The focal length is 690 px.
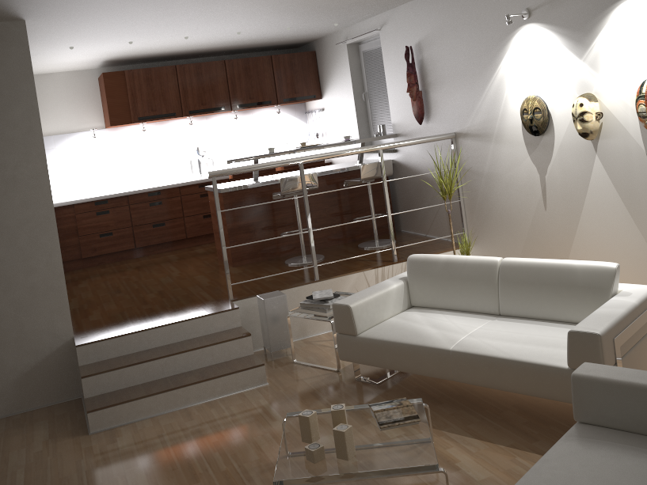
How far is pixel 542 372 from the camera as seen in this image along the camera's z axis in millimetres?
3767

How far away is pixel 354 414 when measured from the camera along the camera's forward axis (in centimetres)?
377

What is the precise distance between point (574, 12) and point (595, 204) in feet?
4.42

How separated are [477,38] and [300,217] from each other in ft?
7.71

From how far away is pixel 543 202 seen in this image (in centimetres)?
541

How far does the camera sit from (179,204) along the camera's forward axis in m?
8.36

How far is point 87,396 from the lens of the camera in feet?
15.8

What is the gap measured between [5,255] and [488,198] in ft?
12.8

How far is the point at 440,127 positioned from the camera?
21.3 feet

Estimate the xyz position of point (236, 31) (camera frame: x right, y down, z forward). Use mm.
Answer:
(-890, -2155, 6865)

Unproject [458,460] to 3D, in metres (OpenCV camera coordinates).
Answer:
(0.68, 1.08, 3.70)

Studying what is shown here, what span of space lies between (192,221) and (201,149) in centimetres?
99

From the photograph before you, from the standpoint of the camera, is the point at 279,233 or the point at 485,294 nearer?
the point at 485,294

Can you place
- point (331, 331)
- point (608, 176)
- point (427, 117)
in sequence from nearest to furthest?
point (608, 176) → point (331, 331) → point (427, 117)

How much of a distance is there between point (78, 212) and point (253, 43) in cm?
285

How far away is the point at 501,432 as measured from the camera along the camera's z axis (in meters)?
3.93

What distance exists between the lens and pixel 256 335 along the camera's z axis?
5779 mm

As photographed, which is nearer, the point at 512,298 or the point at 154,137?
the point at 512,298

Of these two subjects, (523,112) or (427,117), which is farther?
(427,117)

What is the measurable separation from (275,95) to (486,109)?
356cm

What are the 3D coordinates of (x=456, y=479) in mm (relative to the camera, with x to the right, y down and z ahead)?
(634, 1121, 3528)

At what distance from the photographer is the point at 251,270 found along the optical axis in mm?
6702

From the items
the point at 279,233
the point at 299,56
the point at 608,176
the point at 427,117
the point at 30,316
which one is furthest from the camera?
the point at 299,56
